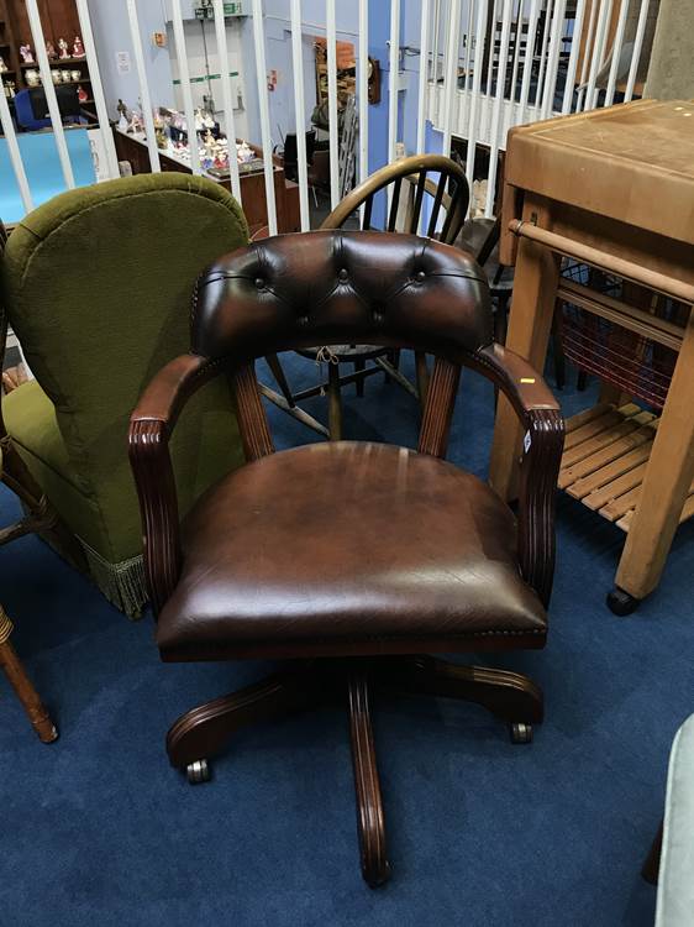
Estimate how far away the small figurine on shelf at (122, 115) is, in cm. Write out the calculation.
Opposite edges: (121, 99), (122, 130)
True size ≈ 26.7 cm
Size in the image = √((122 − 121)² + (130 − 99)²) = 31 px
Focal length ≈ 720 px
Depth = focal length × true size ÷ size in the image = 720 × 26.7 ÷ 31 = 620.1 cm
